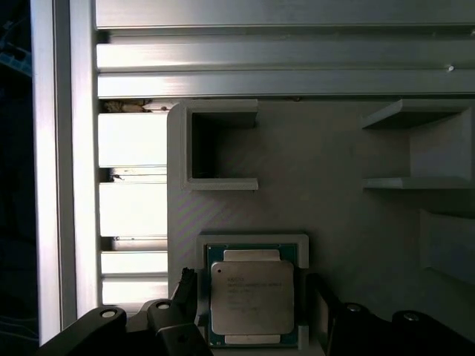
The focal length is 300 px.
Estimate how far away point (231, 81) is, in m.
0.167
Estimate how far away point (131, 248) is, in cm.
17.1
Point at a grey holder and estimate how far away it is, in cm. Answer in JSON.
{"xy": [203, 119], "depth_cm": 13.6}
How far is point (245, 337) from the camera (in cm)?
14.9
